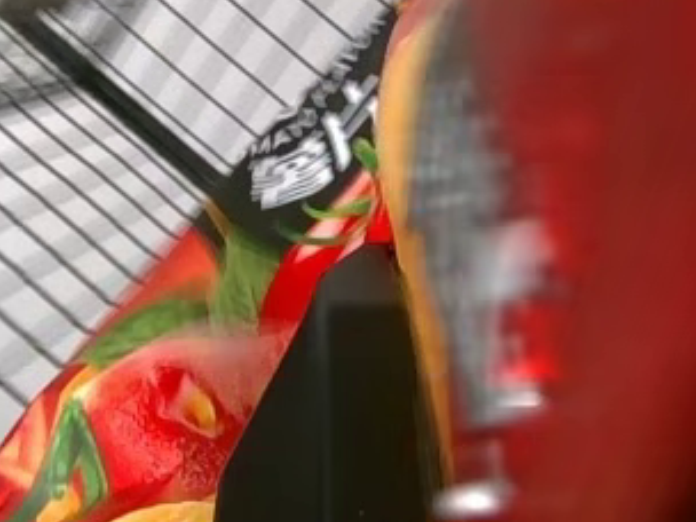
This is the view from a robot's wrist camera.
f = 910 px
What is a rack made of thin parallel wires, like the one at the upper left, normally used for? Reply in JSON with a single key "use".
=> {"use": "holding or storing items"}
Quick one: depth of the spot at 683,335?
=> 0.073 m.
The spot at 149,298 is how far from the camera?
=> 0.122 m.
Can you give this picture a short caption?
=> Colourful printed packaging by a wire rack
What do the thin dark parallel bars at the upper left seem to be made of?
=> They seem to be made of metal wire.
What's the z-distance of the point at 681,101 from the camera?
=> 0.079 m.
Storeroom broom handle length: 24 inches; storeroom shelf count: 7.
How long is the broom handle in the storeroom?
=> 24 inches
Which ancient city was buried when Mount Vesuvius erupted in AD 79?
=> Pompeii was buried by the eruption of Mount Vesuvius in AD 79.
